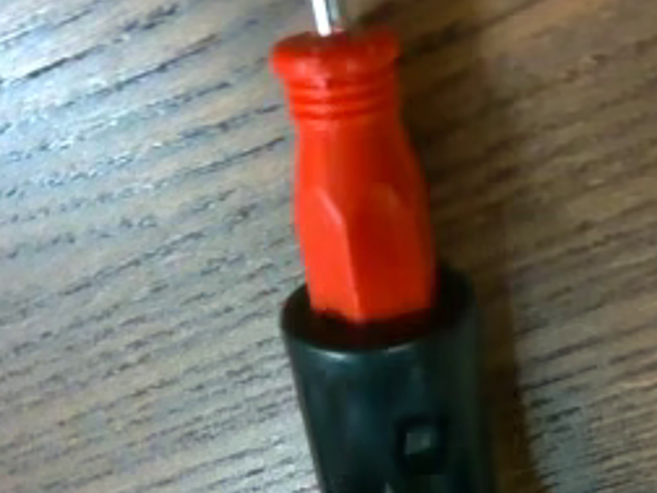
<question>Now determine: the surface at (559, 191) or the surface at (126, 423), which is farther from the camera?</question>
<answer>surface at (126, 423)</answer>
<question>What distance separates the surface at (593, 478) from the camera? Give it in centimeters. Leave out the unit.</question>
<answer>9.3</answer>
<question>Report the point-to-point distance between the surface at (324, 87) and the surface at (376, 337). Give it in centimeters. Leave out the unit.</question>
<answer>2.1</answer>
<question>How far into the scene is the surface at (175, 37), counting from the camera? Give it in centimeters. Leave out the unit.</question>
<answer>8.4</answer>
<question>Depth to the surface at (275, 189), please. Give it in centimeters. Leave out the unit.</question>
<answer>8.8</answer>
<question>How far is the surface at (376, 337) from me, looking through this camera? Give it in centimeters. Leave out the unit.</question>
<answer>7.2</answer>
